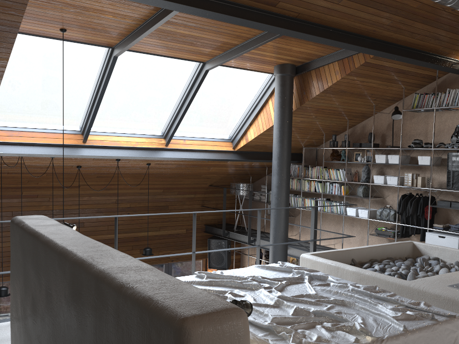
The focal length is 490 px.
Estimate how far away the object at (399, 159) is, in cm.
772.6
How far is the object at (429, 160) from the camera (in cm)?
728.6
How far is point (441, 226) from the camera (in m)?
7.11
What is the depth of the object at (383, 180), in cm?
796.2
